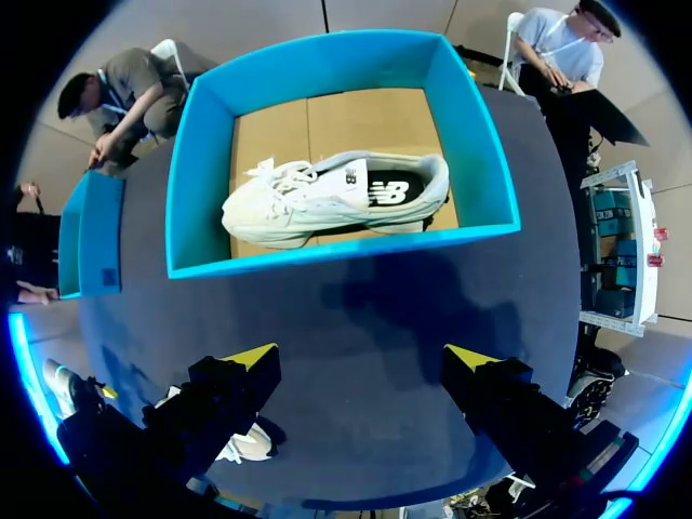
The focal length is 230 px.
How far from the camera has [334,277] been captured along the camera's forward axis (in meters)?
0.322

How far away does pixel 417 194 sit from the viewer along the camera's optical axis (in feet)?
0.887

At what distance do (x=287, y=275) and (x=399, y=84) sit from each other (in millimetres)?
378

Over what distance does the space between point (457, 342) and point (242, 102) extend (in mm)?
542

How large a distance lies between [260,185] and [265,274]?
13.6cm

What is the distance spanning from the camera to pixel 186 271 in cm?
18.2

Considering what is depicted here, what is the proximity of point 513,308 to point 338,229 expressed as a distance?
314 mm

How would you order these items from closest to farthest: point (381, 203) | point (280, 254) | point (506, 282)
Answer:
point (280, 254) → point (381, 203) → point (506, 282)

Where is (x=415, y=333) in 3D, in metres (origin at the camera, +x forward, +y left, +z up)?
(0.323, -0.081, -0.101)

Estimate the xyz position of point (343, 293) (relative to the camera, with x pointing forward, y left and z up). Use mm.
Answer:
(322, 26, -39)

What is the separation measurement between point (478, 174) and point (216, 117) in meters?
0.402

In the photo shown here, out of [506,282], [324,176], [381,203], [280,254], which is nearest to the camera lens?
[280,254]

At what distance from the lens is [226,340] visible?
32.4 cm

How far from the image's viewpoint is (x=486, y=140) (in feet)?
0.647

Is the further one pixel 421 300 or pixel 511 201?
pixel 421 300

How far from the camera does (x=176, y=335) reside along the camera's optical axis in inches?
12.78

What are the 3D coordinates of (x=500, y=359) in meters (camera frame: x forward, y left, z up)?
(0.323, -0.244, -0.165)

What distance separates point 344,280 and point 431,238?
0.552ft

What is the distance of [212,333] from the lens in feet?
1.063

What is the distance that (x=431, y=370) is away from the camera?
0.323m

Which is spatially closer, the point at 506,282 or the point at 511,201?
the point at 511,201

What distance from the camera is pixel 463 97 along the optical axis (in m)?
0.208

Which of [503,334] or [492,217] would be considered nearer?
[492,217]
